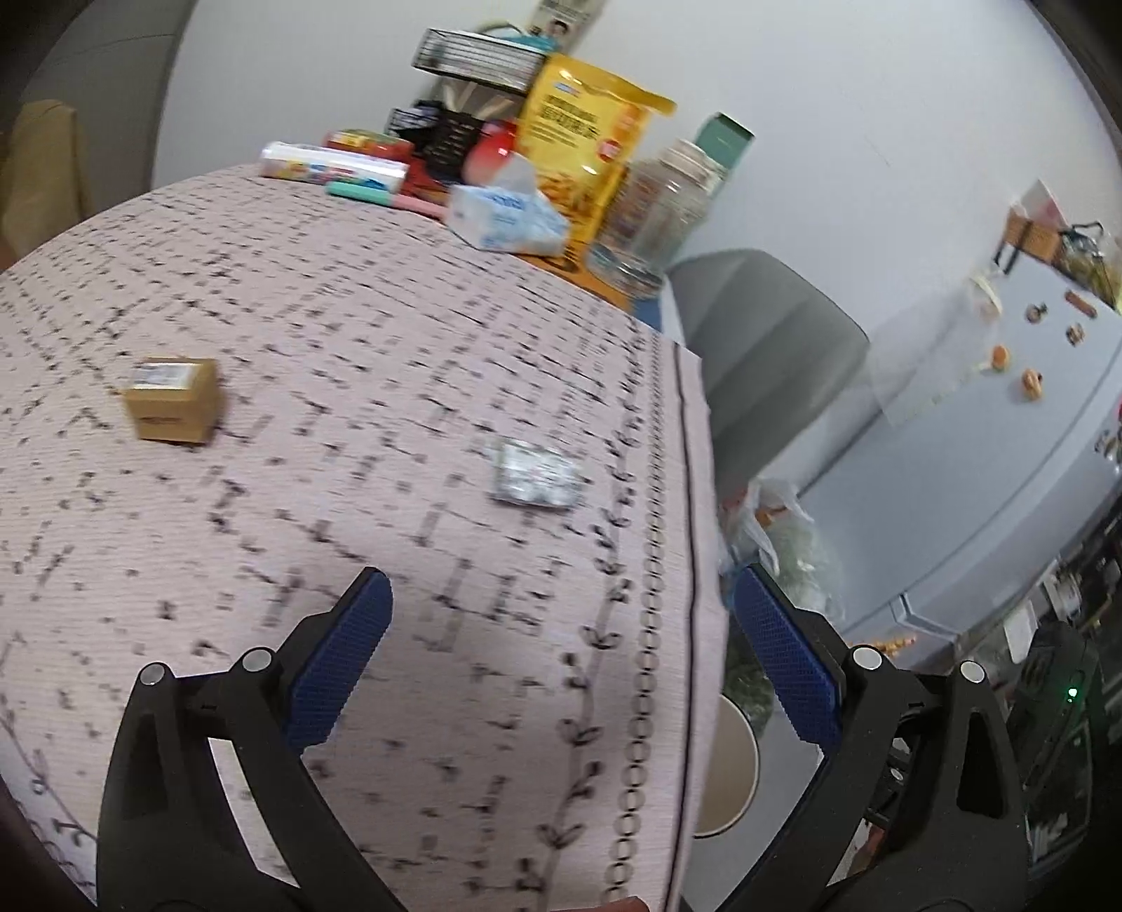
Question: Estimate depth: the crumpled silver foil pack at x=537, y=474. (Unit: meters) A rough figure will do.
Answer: 0.21 meters

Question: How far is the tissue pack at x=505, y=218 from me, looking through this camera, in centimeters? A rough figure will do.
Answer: 42 centimeters

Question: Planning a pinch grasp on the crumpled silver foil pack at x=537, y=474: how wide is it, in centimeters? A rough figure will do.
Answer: 3 centimeters

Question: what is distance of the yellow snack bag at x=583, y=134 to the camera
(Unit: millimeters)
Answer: 519 millimeters

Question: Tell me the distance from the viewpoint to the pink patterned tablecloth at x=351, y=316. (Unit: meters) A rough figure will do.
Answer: 0.27 meters

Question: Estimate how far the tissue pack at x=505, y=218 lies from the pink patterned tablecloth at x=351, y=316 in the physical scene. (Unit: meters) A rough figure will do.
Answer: 0.24 meters

